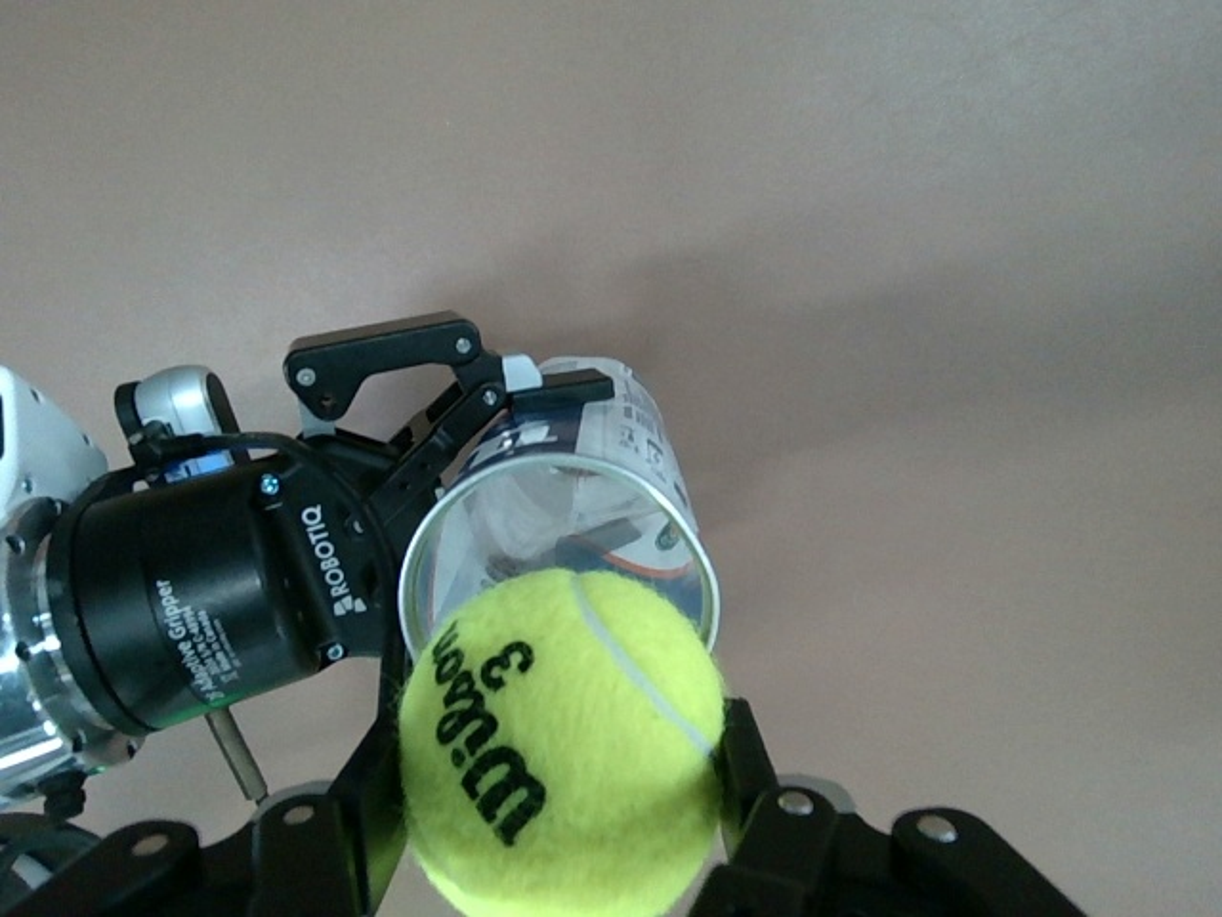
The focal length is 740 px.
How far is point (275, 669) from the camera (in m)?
0.222
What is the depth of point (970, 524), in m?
0.387
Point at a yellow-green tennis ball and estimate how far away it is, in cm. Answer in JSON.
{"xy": [562, 715], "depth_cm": 12.3}
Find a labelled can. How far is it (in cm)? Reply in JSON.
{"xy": [575, 488], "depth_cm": 21.6}
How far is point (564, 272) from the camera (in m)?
0.376
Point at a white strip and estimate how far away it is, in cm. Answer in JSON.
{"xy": [600, 631], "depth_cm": 13.4}
